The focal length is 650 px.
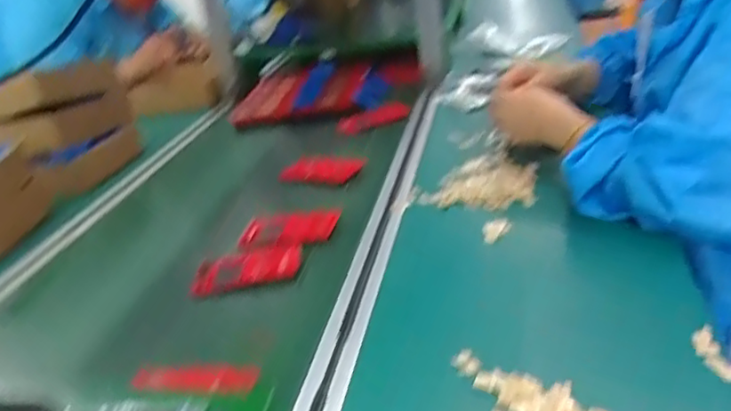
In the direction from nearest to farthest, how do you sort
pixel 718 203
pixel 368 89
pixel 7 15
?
pixel 718 203
pixel 368 89
pixel 7 15

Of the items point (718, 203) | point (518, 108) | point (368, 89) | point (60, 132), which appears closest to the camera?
point (718, 203)

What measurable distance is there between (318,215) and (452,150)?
282 mm

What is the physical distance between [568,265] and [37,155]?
0.78 meters

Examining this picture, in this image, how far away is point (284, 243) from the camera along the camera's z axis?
760 millimetres

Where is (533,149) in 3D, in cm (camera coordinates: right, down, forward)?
(22.9, -7.6, 88.7)

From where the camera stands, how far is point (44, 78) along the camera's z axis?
1.05m

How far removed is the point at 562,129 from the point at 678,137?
216 mm

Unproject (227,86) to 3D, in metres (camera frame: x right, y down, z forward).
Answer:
(-0.306, -0.263, 1.434)

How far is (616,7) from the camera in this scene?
257.7 cm

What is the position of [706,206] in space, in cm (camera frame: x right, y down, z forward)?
(34.1, 0.1, 64.9)

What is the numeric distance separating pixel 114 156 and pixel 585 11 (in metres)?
2.13

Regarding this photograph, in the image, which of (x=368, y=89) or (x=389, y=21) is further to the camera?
(x=389, y=21)

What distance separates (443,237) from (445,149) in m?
0.24

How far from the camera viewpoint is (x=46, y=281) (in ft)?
3.52

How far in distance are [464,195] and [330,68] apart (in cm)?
68.9

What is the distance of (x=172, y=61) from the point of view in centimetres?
154.4

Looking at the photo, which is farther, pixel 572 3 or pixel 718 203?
pixel 572 3

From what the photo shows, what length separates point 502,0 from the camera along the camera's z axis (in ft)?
8.90

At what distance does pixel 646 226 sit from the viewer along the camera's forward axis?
0.70 m

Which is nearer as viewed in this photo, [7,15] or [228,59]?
[228,59]

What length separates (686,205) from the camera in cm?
65.3

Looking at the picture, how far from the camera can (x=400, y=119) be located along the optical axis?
3.526 feet
